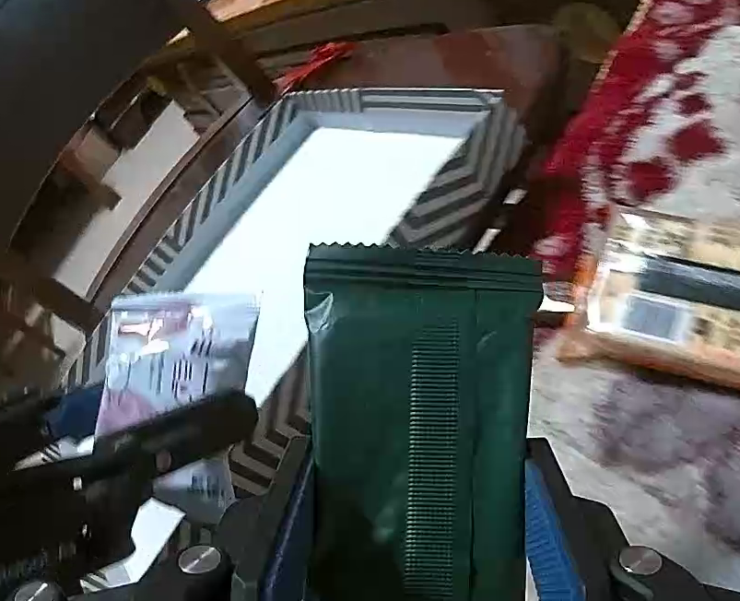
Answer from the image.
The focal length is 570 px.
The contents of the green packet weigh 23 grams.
Query: Could you estimate how far the green packet near 419,456 is from the camera?
Result: approximately 0.111 m
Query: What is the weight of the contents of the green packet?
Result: The contents of the green packet weigh 23 grams.
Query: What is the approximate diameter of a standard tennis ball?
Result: About 6.7 centimetres
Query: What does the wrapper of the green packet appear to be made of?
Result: Plastic film or foil
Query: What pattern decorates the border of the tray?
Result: Dark and light angular stripes
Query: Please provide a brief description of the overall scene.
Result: A gripper holds a dark green sealed packet in front of a white tray with a patterned border. A pale, pinkish printed packet is to the left, and an orange and tan packet rests on a red and whitish patterned surface to the right. Brown furniture is visible in the background.
